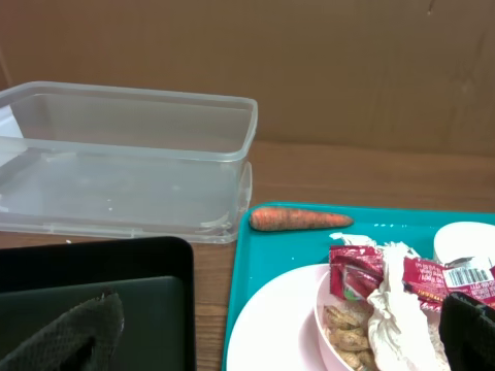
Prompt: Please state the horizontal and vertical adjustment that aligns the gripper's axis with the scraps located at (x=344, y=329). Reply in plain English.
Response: Jog 4.7 centimeters right and 13.4 centimeters down.

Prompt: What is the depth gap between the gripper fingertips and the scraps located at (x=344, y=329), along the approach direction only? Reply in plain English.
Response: 10.7 centimeters more.

